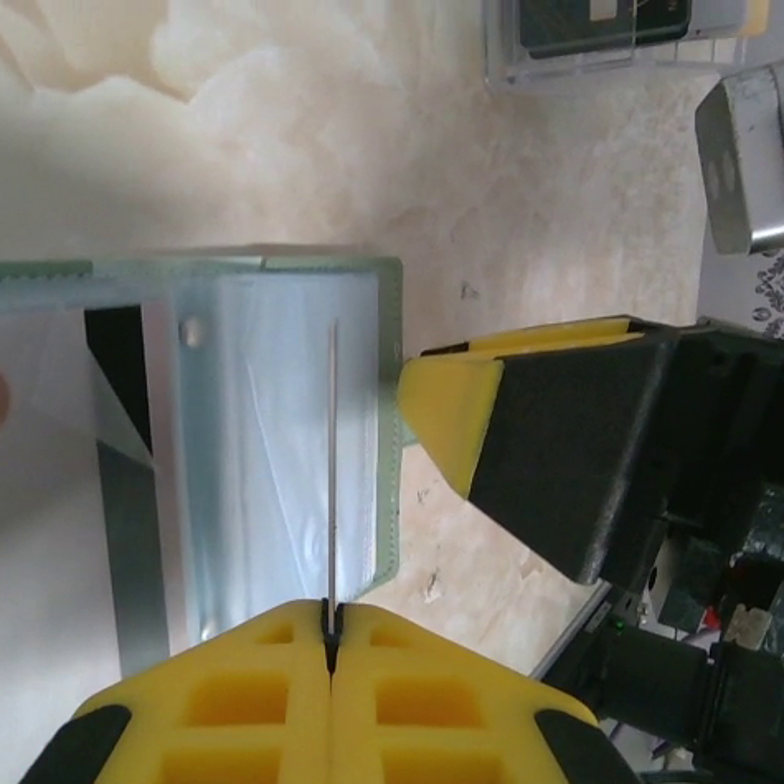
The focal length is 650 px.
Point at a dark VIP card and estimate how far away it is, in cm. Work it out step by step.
Pixel: (557, 28)
Opposite edges: (519, 29), (687, 29)
Size in the image = 687 - 519 = 168 px
Actual size ~ 5.5 cm
Distance = focal length * actual size / size in the image = 650 * 5.5 / 168 = 21.3 cm
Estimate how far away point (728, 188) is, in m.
0.145
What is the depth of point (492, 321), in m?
0.263
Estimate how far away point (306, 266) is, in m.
0.173
